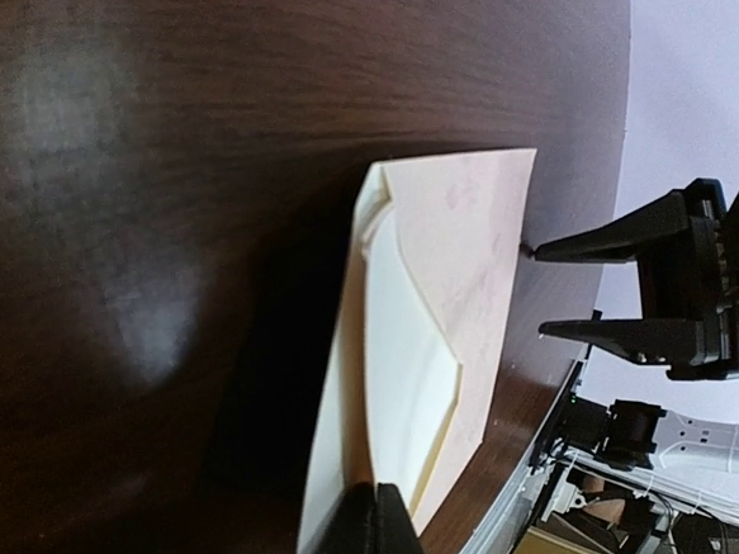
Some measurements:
[INFO] the surface at [705, 349] depth: 6.0 inches.
[INFO] camera depth of the surface at [10, 277]: 1.5 inches.
[INFO] camera-to-surface at [636, 146] distance: 20.9 inches.
[INFO] which farther the surface at [342, 8] vs the surface at [719, 405]: The surface at [719, 405].
[INFO] nearest pick (the surface at [668, 195], the surface at [327, 174]): The surface at [327, 174].
